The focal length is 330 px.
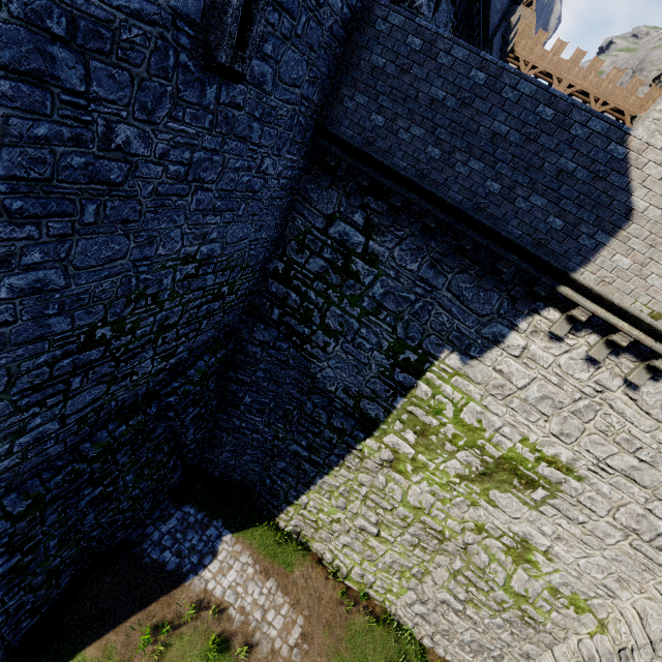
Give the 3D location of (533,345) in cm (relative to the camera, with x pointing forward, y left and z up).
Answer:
(848, -518, -38)

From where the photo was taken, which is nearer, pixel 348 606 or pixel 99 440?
pixel 99 440

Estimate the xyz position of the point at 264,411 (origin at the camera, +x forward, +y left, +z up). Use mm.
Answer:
(12406, 2501, -3005)

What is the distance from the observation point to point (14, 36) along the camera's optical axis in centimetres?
308

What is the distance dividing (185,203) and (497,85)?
6.52m

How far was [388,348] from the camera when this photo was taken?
33.1 ft

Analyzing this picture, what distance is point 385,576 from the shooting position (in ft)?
41.0

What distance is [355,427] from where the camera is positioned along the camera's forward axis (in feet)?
38.0

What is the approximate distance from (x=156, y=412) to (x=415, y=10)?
13672mm

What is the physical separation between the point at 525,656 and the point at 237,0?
1930 cm

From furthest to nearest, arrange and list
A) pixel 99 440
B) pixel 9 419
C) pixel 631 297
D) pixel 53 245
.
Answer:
pixel 99 440 > pixel 631 297 > pixel 9 419 > pixel 53 245

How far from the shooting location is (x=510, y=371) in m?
8.92

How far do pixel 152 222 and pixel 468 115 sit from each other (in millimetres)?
6633

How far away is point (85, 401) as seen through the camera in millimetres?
7070

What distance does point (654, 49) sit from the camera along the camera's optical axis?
5200 centimetres

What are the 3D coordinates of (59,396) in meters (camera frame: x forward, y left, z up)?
(6.33, 5.19, -1.26)

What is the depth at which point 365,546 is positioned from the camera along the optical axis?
12.5m

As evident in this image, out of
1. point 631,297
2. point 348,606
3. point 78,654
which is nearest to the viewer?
point 631,297

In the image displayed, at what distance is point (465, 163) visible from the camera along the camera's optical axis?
7.25 metres

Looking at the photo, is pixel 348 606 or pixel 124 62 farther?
pixel 348 606

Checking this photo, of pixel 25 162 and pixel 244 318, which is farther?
pixel 244 318

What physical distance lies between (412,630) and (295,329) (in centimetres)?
1196

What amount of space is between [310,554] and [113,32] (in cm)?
1544
